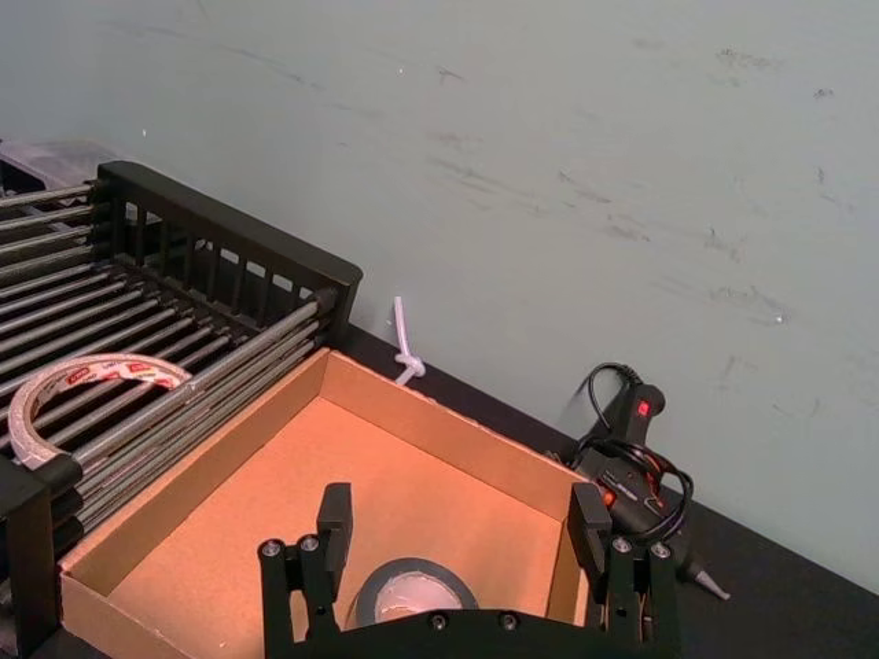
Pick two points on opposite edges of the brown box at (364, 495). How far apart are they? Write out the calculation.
Actual size ≈ 25.1 cm
Edges: (102, 526), (568, 472)
Size in pixels = √((568 - 102)² + (526 - 472)²) = 469 px
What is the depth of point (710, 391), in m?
0.397
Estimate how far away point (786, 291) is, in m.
0.354
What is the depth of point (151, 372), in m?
0.324
